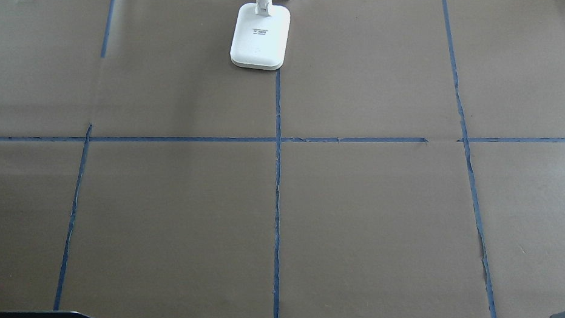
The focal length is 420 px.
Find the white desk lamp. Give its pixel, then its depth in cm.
(259, 41), 95.7 cm
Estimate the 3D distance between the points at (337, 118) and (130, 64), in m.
0.483
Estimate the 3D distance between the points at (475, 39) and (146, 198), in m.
0.820
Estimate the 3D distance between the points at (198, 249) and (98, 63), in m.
0.499
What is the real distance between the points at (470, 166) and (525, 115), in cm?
19.0
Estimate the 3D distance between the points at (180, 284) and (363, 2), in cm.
77.7
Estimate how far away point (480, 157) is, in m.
0.888
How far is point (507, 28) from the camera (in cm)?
100.0
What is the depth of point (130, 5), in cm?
101.6
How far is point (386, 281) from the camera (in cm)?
79.0
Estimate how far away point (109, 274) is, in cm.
79.2
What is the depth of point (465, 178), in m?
0.865
